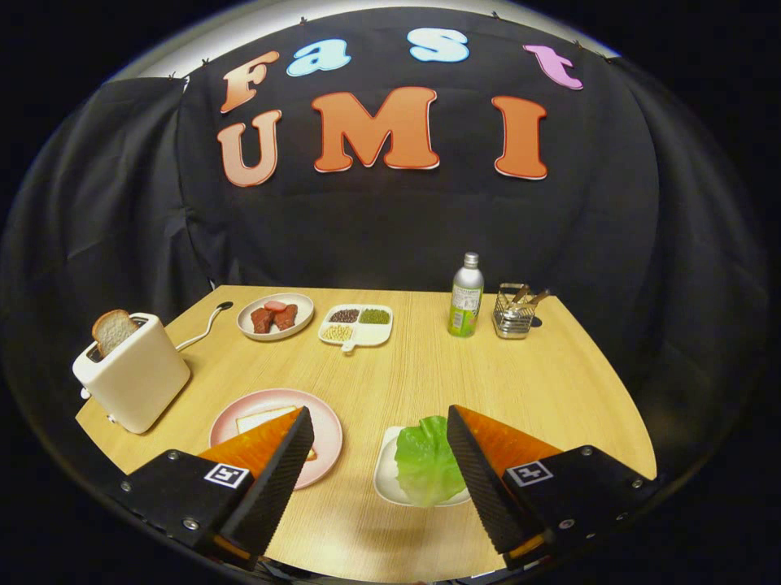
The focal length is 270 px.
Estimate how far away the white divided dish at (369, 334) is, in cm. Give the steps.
Physical size ≈ 16.8 cm
Edge pixels: (319, 328), (391, 328)
Size in the image = 391 - 319 = 72 px
Depth = focal length × physical size / size in the image = 270 × 16.8 / 72 = 63.0 cm
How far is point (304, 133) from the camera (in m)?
0.639
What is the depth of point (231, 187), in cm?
80.7
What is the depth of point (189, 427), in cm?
32.3
